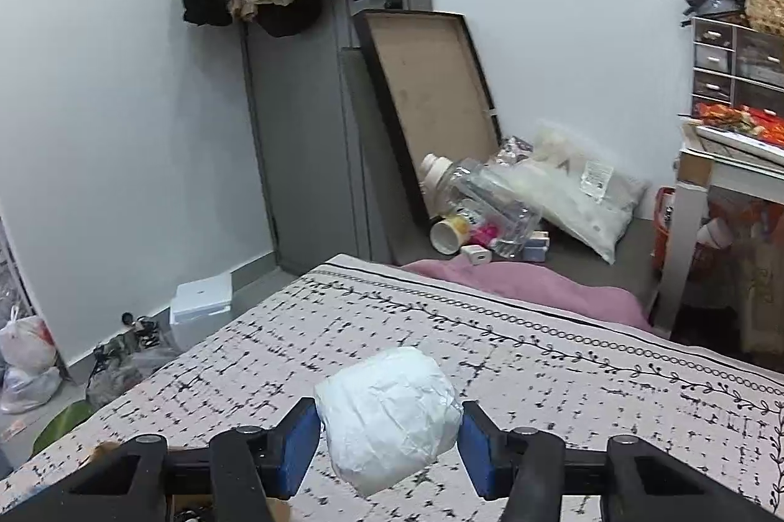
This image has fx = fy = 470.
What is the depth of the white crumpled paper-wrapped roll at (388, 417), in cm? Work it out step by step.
Physical span ~ 3.9 cm
Endpoints: (327, 444), (455, 389)
Span in the image = sqrt((455 - 327)**2 + (444 - 389)**2) = 139 px
Depth = focal length * physical span / span in the image = 470 * 3.9 / 139 = 13.2 cm
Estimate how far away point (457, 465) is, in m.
0.387
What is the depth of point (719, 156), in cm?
38.9
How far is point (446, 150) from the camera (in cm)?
87.7
